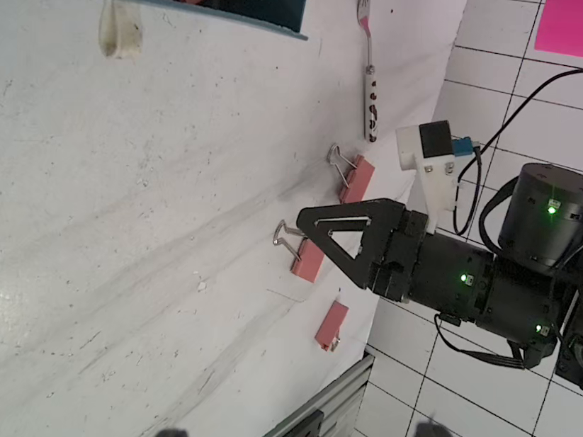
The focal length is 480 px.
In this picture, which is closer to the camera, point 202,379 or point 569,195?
point 569,195

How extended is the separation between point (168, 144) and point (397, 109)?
1.242 feet

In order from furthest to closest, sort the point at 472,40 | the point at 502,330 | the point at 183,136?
the point at 472,40 > the point at 502,330 > the point at 183,136

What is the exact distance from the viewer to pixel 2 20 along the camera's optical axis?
18.1cm

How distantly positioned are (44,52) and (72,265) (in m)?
0.104

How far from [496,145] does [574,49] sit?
27.3cm

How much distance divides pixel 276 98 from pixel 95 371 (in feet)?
0.698

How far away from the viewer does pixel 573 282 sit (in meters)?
0.317

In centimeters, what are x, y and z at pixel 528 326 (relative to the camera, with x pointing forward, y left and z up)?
(33.1, -16.0, -6.7)

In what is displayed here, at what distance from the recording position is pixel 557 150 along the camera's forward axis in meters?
0.711

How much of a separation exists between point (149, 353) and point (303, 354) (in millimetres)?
280

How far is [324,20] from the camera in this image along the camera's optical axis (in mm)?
380

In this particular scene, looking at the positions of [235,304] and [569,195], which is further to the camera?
[235,304]

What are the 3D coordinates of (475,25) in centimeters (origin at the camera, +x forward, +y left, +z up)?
(76.3, -30.3, 29.9)

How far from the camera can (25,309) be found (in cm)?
23.7

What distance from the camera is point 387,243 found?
0.360 meters

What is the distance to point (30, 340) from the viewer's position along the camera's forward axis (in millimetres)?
245

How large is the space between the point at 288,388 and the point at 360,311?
19.1 centimetres

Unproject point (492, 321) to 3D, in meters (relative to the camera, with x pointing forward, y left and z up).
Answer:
(0.345, -0.142, -0.067)

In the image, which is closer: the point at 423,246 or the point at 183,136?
the point at 183,136

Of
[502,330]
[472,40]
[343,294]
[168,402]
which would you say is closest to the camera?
[502,330]

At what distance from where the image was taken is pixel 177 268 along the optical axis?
0.327 m

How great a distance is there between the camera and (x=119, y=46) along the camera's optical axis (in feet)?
0.616
